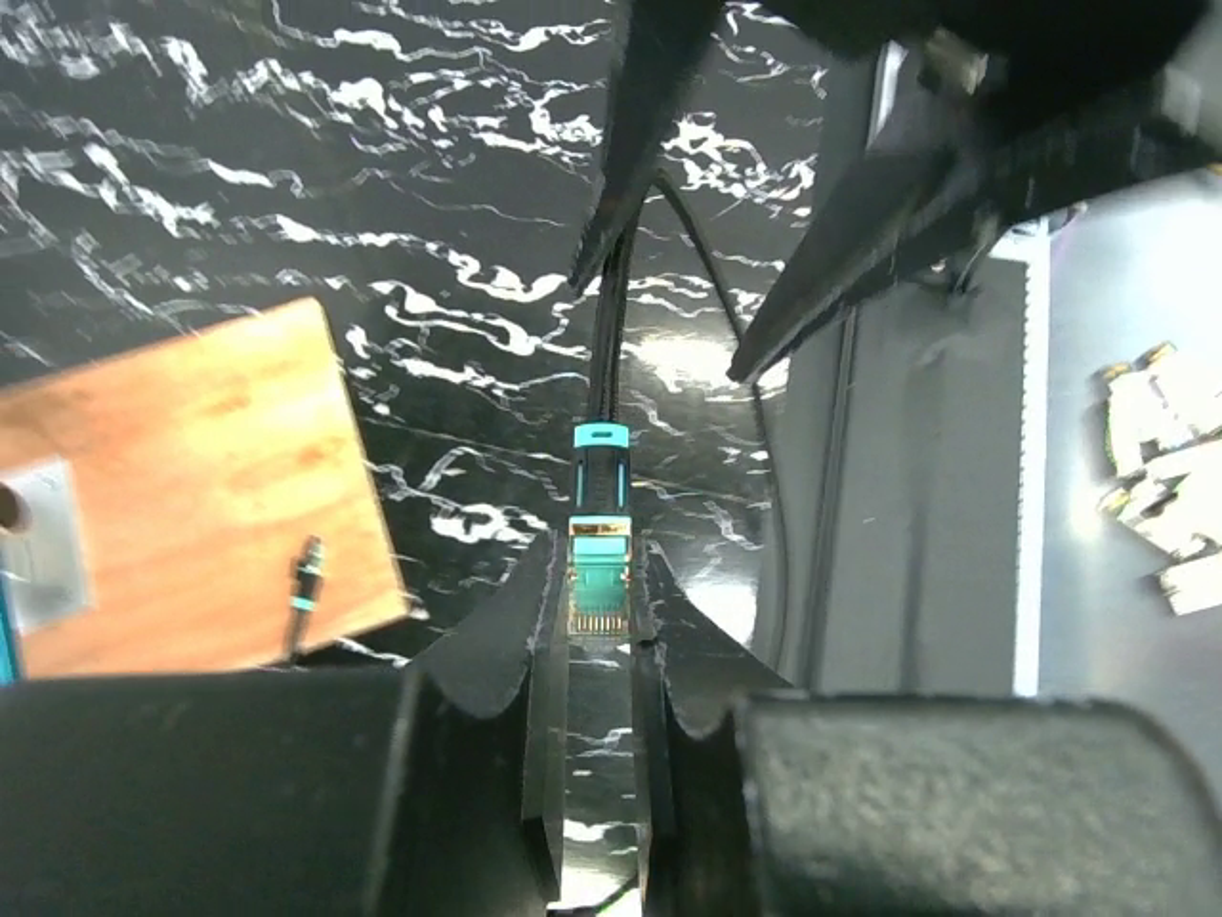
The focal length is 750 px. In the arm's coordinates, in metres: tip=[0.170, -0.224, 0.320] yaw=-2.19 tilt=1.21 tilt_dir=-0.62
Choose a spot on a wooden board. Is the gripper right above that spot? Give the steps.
Wooden board: at (210, 444)
Spot straight below the gripper: (604, 561)
Error right in the image ≈ -0.247 m
Error up in the image ≈ 0.135 m
Image right, in the arm's axes = (cos(yaw), sin(yaw)) = (cos(-2.19), sin(-2.19)) = (-0.580, -0.814)
Image up, in the arm's axes = (-sin(yaw), cos(yaw)) = (0.814, -0.580)
Move = error right * image right + error up * image up = -0.247 * (-0.580, -0.814) + 0.135 * (0.814, -0.580) = (0.253, 0.123) m
New position = tip + move = (0.170, -0.224) + (0.253, 0.123) = (0.423, -0.101) m
Length of the move = sqrt(0.253^2 + 0.123^2) = 0.281 m
Lined up (within 0.02 m)? 0.281 >= 0.02, so no
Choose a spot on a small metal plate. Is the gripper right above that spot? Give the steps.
Small metal plate: at (41, 558)
Spot straight below the gripper: (604, 561)
Error right in the image ≈ -0.335 m
Error up in the image ≈ 0.060 m
Image right, in the arm's axes = (cos(yaw), sin(yaw)) = (cos(-2.19), sin(-2.19)) = (-0.580, -0.814)
Image up, in the arm's axes = (-sin(yaw), cos(yaw)) = (0.814, -0.580)
Move = error right * image right + error up * image up = -0.335 * (-0.580, -0.814) + 0.060 * (0.814, -0.580) = (0.243, 0.238) m
New position = tip + move = (0.170, -0.224) + (0.243, 0.238) = (0.413, 0.014) m
Length of the move = sqrt(0.243^2 + 0.238^2) = 0.340 m
Lined up (within 0.02 m)? 0.340 >= 0.02, so no
